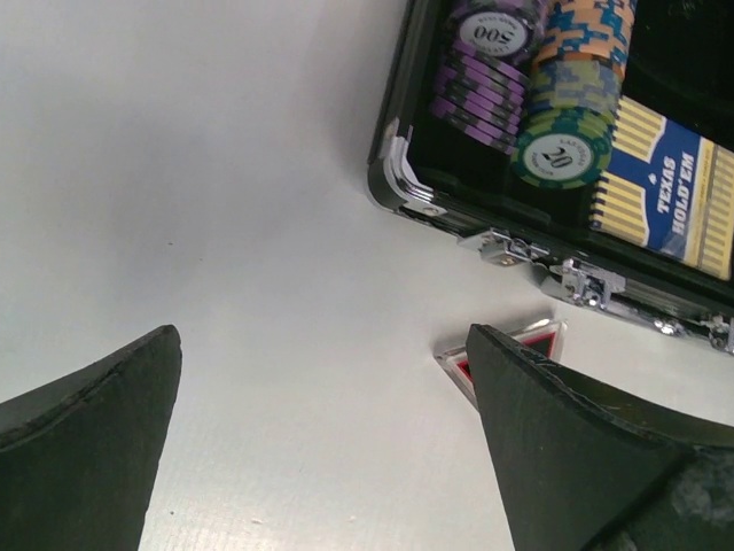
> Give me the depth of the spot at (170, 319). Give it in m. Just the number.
0.175
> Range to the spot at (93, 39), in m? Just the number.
0.168
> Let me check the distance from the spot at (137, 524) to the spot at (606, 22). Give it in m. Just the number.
0.239
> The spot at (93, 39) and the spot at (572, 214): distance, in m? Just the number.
0.205
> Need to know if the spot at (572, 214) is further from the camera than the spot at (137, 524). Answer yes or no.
Yes.
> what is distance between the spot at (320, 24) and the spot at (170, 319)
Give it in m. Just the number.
0.135
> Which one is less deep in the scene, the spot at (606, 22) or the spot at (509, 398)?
spot at (509, 398)
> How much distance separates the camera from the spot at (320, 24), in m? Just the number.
0.204
